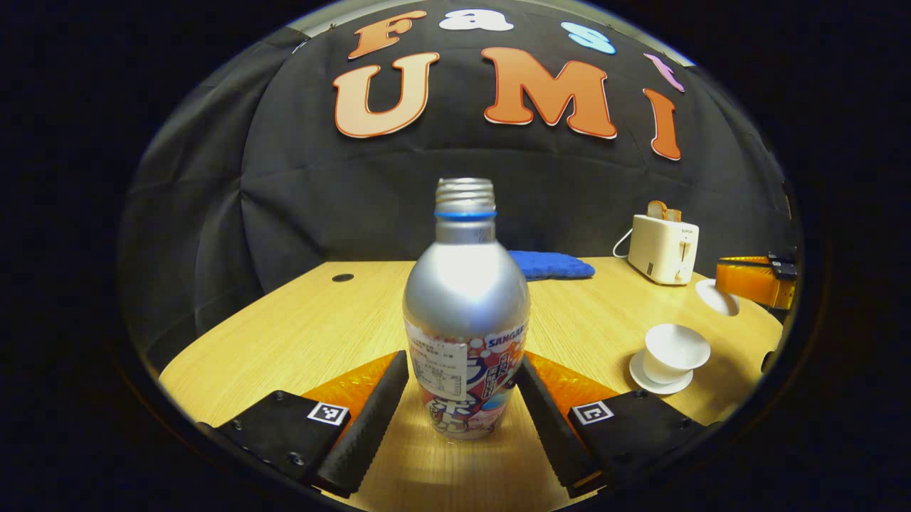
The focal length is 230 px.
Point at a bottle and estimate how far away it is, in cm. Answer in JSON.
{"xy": [466, 304], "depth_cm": 8.9}
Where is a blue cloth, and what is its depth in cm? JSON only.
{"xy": [545, 265], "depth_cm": 44.6}
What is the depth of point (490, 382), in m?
0.100
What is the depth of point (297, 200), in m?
0.503
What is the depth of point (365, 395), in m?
0.091
